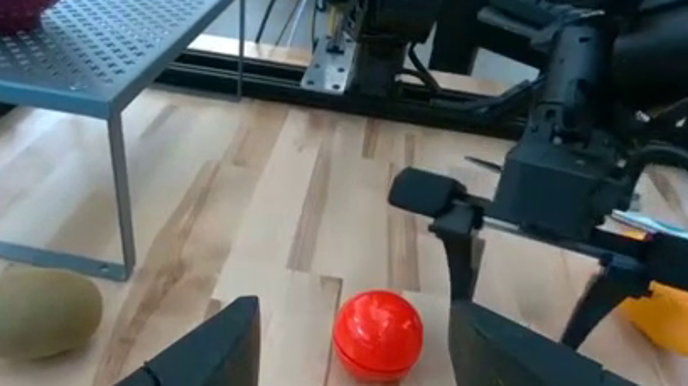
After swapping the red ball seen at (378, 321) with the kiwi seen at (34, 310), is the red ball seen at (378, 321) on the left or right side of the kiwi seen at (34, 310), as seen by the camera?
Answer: left
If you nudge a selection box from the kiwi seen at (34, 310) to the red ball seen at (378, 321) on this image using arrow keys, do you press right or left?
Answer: right
